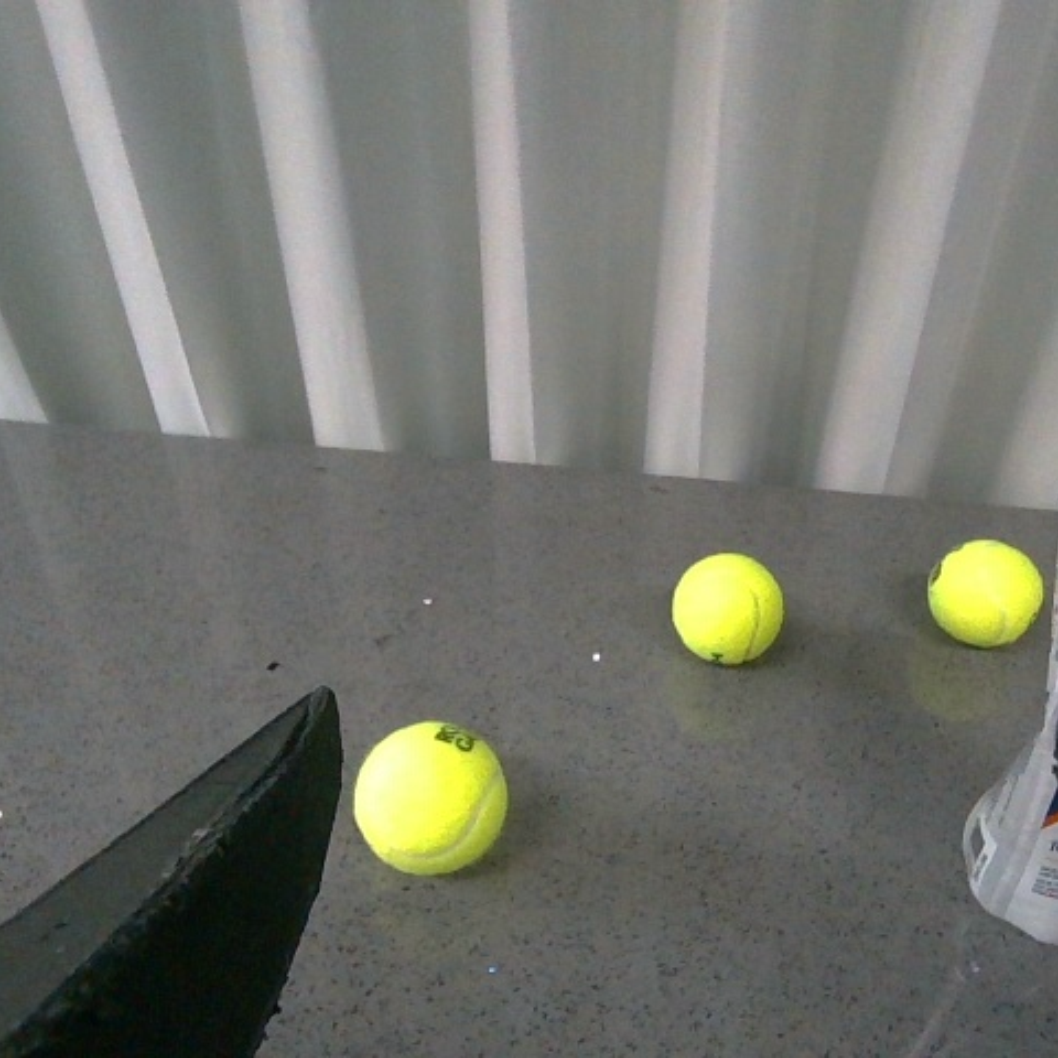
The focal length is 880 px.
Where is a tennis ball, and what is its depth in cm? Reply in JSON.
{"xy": [428, 794], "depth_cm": 36.9}
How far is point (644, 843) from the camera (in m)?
0.420
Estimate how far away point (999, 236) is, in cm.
63.3
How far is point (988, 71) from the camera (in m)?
0.563
